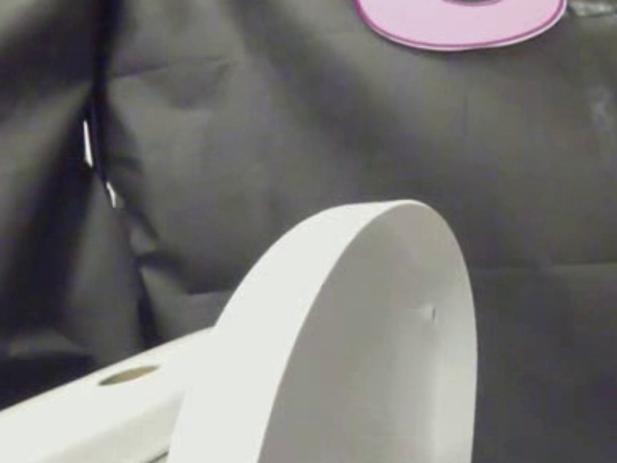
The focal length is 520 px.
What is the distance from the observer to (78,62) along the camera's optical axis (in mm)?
606

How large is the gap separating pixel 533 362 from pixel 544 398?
51mm

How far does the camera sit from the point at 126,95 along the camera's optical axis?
2.208 feet

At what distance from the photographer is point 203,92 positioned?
0.65m

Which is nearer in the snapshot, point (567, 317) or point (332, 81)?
point (567, 317)

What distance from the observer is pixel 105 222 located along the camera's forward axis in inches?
24.16

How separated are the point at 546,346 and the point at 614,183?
0.23 metres

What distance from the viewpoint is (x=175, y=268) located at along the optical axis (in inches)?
24.89

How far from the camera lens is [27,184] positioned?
48.4cm

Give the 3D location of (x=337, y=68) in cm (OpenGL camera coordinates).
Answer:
(3.1, 23.1, -60.9)

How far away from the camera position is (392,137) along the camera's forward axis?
0.58m

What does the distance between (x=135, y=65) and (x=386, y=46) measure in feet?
1.10

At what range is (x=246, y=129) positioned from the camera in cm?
63.1

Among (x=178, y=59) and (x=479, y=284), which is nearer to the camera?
(x=479, y=284)

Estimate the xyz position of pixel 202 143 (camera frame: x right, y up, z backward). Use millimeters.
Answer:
(-131, 132, -642)

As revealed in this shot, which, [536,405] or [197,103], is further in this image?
[197,103]

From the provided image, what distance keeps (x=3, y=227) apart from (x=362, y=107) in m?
0.41
